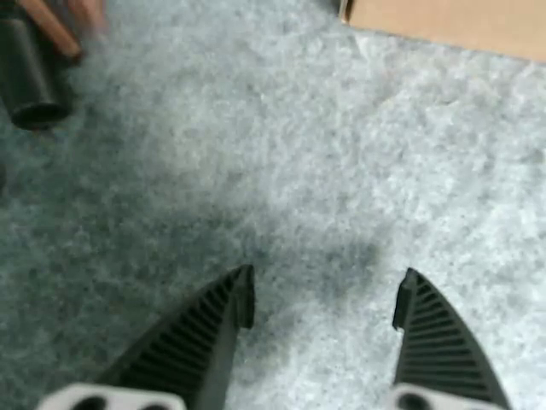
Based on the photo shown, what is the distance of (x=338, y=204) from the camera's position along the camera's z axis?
0.133 metres

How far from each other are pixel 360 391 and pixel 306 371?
18 mm

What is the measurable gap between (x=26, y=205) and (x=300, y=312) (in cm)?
10.1

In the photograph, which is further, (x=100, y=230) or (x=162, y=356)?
(x=100, y=230)

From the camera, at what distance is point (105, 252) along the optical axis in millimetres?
131

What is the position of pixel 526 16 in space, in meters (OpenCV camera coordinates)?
(0.075, -0.058, 0.118)

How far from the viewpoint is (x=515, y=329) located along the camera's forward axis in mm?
126

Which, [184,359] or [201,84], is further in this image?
[201,84]

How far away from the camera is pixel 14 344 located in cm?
12.7

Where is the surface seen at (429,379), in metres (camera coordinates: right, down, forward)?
(0.030, 0.036, 0.080)

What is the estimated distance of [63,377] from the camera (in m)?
0.125

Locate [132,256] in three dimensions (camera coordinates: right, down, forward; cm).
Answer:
(-5.1, 1.7, 13.1)

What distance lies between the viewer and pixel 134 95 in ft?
0.457

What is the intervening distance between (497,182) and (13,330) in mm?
171

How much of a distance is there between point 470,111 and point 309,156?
0.060 meters

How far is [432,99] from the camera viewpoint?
0.138 metres

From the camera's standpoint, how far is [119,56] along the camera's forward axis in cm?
14.1

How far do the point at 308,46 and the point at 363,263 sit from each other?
81 mm

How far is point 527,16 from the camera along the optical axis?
0.387 ft
